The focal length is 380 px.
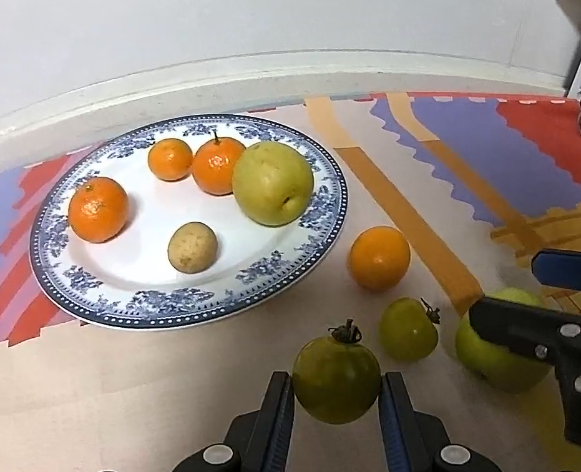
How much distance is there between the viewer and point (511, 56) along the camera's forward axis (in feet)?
1.295

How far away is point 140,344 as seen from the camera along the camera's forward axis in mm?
177

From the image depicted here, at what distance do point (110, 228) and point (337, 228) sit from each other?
139 mm

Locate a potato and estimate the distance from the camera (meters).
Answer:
(193, 249), 0.196 meters

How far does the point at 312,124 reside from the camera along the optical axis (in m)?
0.340

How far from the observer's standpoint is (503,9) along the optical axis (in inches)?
13.57

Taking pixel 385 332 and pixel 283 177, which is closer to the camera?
pixel 385 332

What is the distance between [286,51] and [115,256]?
24.2 centimetres

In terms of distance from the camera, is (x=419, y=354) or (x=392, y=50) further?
(x=392, y=50)

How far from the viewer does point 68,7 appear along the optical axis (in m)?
0.237

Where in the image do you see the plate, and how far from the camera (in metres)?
(115, 293), 0.190 metres

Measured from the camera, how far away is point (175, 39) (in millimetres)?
295

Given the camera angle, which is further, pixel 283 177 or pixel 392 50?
pixel 392 50

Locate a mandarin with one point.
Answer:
[97,208]

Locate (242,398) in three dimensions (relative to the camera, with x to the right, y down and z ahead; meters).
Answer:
(-0.023, 0.071, 0.158)

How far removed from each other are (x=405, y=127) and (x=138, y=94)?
252 mm

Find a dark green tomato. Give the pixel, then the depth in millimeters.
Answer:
(336, 387), 103 millimeters

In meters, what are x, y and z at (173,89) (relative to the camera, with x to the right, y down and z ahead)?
(-0.106, -0.131, 0.314)

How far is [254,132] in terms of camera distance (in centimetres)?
31.4

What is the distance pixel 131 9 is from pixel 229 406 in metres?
0.307

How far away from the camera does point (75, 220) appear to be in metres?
0.212
